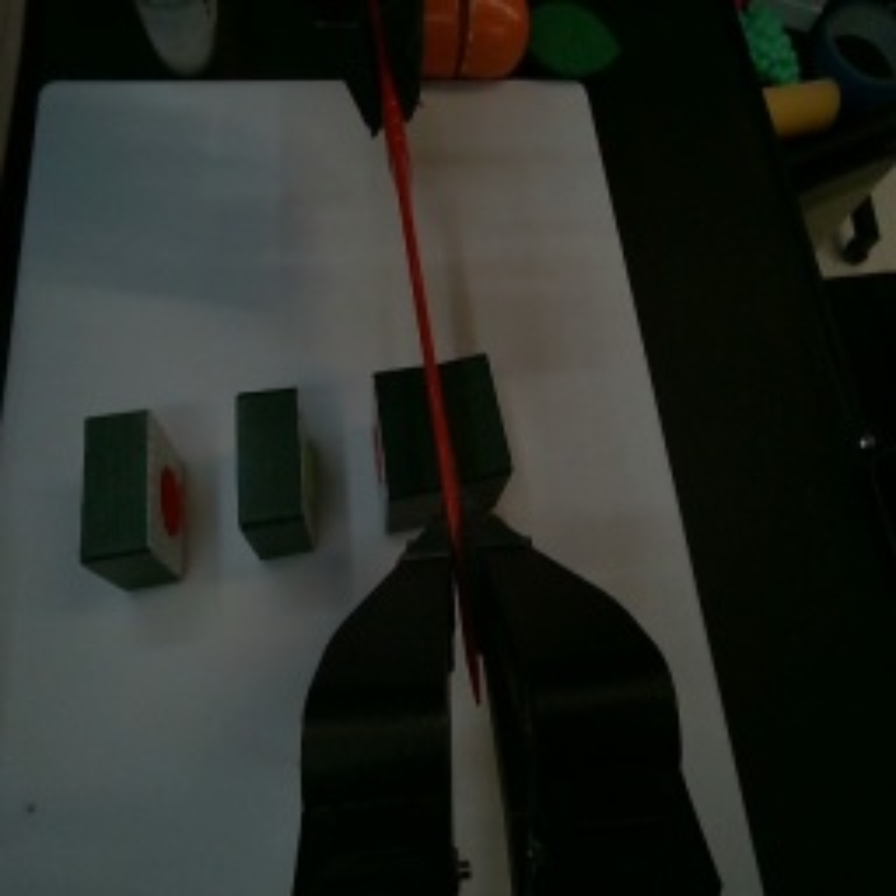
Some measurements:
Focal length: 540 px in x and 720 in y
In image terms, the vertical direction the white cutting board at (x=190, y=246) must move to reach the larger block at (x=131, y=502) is down.
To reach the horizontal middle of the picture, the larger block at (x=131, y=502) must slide right.
